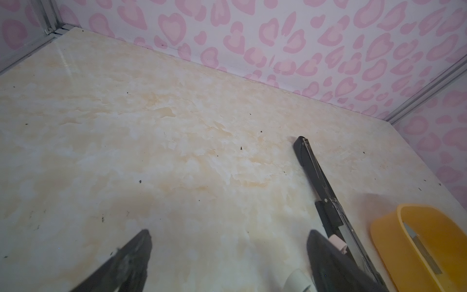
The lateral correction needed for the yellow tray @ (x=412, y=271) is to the right.
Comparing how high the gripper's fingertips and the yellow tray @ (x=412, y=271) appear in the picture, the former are higher.
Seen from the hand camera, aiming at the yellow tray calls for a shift down.
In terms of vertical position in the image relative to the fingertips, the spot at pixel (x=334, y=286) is further down.
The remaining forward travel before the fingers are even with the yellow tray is 7 centimetres.
